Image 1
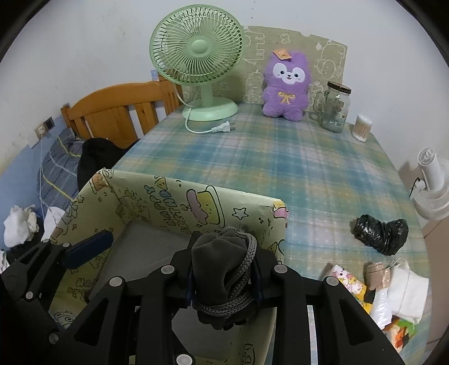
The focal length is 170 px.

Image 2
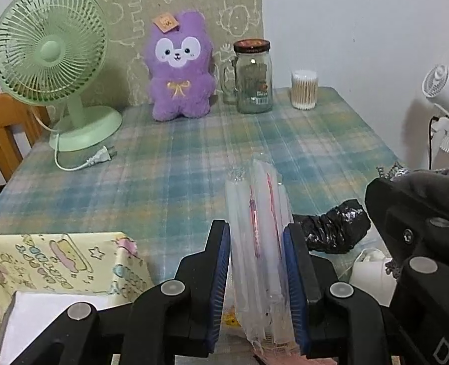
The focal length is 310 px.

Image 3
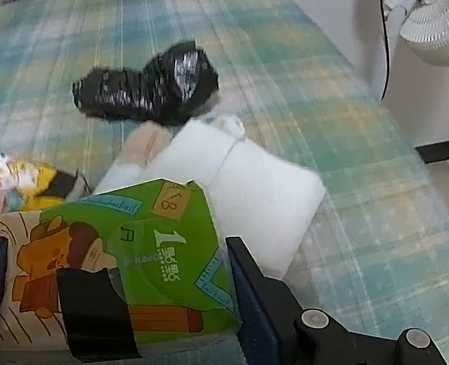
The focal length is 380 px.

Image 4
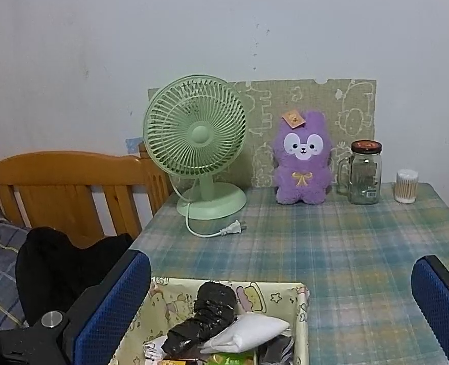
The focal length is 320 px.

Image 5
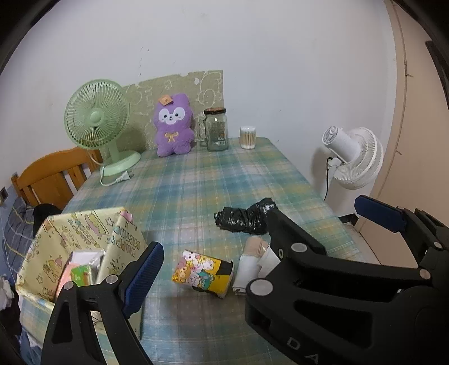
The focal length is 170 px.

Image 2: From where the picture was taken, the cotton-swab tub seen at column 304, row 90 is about 580 millimeters away.
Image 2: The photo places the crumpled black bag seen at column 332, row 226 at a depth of 317 millimeters.
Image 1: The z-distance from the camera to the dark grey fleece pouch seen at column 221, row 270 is 73 millimeters.
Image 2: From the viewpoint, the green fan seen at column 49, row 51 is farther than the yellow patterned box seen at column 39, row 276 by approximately 122 millimeters.
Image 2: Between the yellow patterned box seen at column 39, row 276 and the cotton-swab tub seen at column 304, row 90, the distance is 550 millimeters.
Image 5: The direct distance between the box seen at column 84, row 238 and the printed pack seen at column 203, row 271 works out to 207 millimeters.
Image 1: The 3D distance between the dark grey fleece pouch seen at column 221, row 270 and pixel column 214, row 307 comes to 21 millimeters.
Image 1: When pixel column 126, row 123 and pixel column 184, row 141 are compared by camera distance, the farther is pixel column 126, row 123.
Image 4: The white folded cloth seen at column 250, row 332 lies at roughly 287 millimeters from the camera.
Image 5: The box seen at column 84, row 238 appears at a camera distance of 206 millimeters.
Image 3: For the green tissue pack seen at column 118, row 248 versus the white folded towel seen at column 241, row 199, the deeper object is the white folded towel.
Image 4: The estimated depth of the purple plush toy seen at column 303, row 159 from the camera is 692 millimeters.
